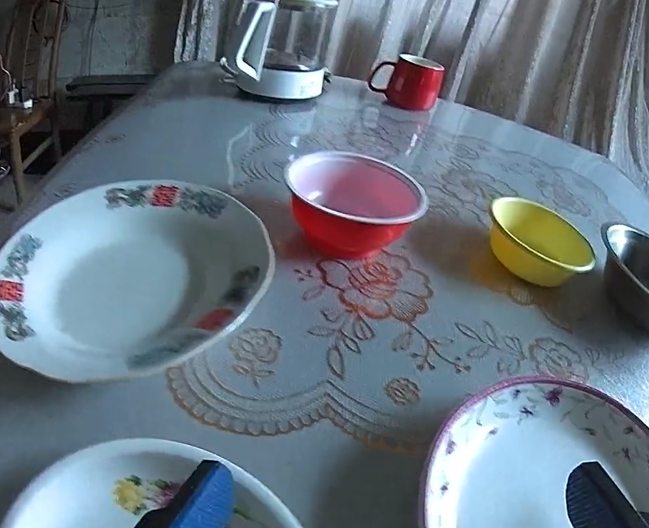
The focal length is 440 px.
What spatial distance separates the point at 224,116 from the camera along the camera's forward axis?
0.562 m

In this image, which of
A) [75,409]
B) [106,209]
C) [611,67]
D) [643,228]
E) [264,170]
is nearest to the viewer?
[75,409]

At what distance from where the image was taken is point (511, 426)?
0.242m

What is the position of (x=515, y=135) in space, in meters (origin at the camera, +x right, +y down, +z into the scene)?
(0.353, -0.259, 0.763)

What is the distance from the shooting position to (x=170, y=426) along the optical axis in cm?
21.9

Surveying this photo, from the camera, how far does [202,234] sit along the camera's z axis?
322mm

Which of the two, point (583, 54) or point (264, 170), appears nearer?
point (264, 170)

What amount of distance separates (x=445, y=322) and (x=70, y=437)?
0.268 meters

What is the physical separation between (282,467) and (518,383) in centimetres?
15.0

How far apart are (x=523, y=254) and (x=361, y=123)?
0.350m

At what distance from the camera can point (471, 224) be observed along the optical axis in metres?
0.449

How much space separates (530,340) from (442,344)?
0.084 metres

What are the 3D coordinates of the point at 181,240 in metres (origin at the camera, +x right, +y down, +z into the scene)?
(-0.110, -0.020, 0.324)

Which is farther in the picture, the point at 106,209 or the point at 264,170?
the point at 264,170

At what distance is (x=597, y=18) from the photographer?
1373 millimetres

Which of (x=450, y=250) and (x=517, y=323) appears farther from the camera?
(x=450, y=250)

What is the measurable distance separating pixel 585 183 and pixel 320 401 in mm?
666

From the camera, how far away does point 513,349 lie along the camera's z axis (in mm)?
308

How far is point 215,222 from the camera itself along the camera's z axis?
32.3cm

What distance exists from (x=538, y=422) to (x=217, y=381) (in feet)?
0.672

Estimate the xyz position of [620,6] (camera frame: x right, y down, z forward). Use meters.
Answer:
(1.155, -1.179, 1.311)

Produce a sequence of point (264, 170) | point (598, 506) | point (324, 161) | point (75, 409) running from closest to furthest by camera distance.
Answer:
point (598, 506)
point (75, 409)
point (324, 161)
point (264, 170)

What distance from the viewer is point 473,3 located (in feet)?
5.089
